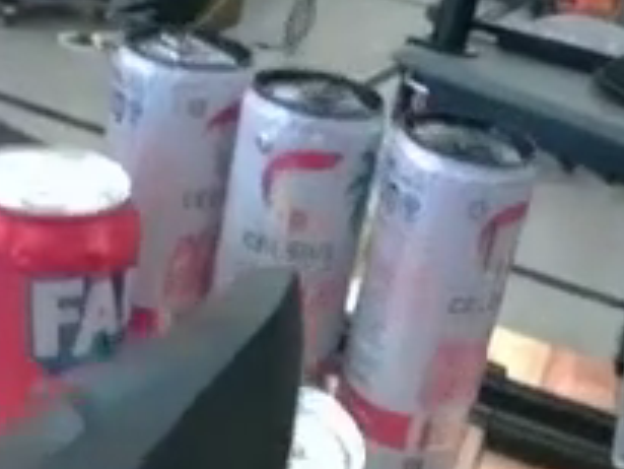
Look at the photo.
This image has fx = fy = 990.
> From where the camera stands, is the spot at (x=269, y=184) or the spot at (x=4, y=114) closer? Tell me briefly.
Closer: the spot at (x=269, y=184)
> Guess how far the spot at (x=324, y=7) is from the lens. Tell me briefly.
5.098 m from the camera.
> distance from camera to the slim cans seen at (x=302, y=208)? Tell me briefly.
0.383 m from the camera.
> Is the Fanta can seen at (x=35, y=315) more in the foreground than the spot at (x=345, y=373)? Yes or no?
yes
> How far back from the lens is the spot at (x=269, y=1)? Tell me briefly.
Maybe 5.038 m.
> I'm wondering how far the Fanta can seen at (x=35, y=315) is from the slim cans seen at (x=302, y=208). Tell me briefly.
They're about 0.103 m apart.
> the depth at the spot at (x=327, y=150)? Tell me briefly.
It's 0.371 m away.
